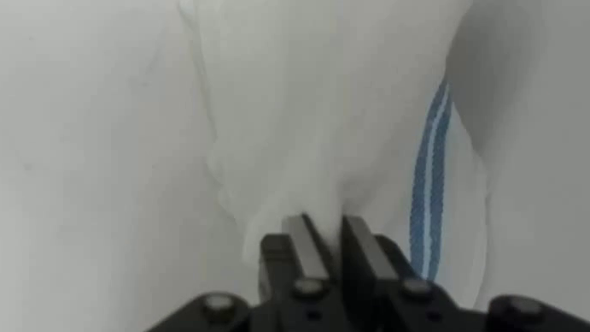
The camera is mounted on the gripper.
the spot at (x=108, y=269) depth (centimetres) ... 34.6
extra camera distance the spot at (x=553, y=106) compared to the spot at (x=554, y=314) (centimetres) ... 18.3
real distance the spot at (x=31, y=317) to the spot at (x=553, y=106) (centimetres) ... 30.5
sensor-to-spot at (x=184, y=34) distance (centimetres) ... 30.5
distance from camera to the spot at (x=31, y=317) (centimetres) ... 35.9
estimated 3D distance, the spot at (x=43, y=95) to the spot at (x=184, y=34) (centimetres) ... 8.2
